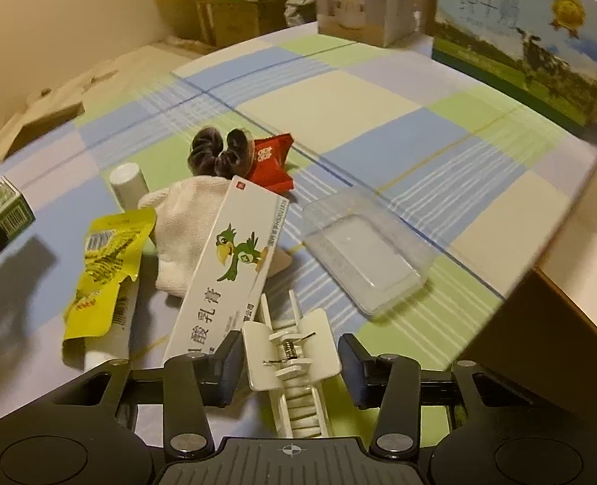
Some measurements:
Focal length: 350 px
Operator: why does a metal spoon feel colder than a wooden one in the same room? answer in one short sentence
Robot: metal conducts heat away from your hand faster than wood does.
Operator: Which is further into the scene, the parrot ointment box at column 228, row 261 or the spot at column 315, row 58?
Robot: The spot at column 315, row 58
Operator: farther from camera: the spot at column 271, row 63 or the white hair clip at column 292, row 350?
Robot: The spot at column 271, row 63
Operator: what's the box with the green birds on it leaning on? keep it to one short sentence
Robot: it's resting on a bunched-up, off-white piece of cloth.
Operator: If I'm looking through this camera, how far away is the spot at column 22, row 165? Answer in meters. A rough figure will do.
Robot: 0.36 metres
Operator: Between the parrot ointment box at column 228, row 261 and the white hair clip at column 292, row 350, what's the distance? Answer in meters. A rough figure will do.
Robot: 0.07 metres
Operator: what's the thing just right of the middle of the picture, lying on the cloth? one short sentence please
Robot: it's a clear plastic container, like a small shallow tray.
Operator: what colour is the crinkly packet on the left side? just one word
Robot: yellow
